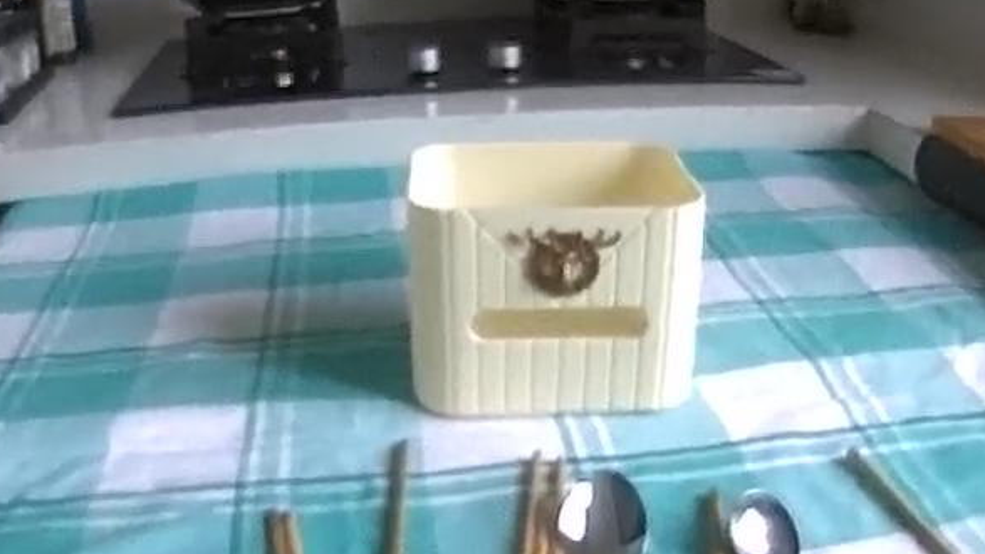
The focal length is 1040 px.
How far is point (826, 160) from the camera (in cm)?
101.7
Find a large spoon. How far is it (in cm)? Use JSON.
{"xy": [599, 531], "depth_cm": 47.4}
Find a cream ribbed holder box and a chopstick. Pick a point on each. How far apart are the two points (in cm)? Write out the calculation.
Cream ribbed holder box: pixel (552, 259), depth ≈ 54.8 cm
Chopstick: pixel (880, 486), depth ≈ 51.6 cm
Offset across the image ≈ 21.1 cm
Depth offset = 54.8 - 51.6 = 3.2 cm
Straight-line distance = √(offset across the image² + depth offset²) = √(21.1² + 3.2²) = 21.3 cm
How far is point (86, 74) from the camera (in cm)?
122.3
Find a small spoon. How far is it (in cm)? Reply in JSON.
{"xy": [759, 531], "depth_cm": 46.8}
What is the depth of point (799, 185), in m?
0.945
